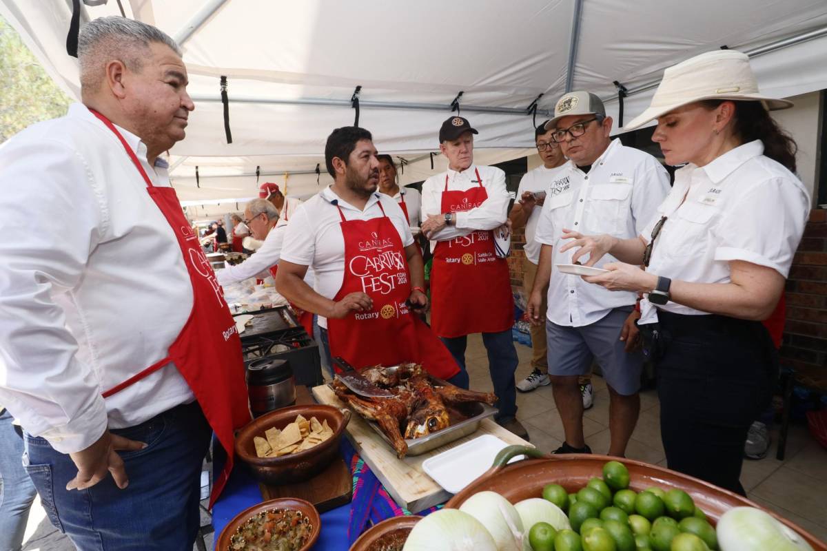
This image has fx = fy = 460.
Query: From end to end, how long is the clay bowl of tortilla chips at (292, 442)? Reply in plain English.
Result: The estimated length of the clay bowl of tortilla chips at (292, 442) is 27.9 centimetres.
Query: distance camera the metal serving tray
Reply in plain English.
Result: The metal serving tray lies at roughly 109.4 centimetres from the camera.
Query: Which has the larger depth value, the large knife or the clay bowl of tortilla chips at (292, 442)? Reply in plain English.
Result: In terms of distance to the camera, between the large knife and the clay bowl of tortilla chips at (292, 442) the larger belongs to the large knife.
